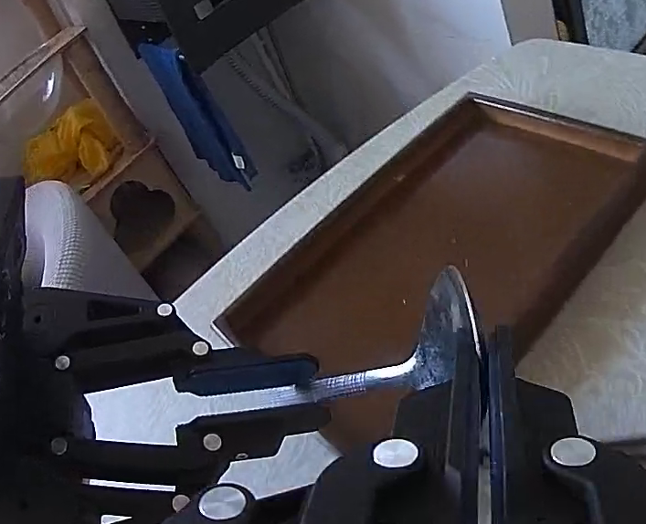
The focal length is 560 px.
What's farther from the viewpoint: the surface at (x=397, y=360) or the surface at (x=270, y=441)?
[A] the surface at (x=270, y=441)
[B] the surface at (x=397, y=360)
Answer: B
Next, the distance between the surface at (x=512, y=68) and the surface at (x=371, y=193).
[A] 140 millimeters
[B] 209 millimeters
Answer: B
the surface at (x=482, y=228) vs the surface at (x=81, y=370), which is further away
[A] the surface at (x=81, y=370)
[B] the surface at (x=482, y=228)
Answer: B
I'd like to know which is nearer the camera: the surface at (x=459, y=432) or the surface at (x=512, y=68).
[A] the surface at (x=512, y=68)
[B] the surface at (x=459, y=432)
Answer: B
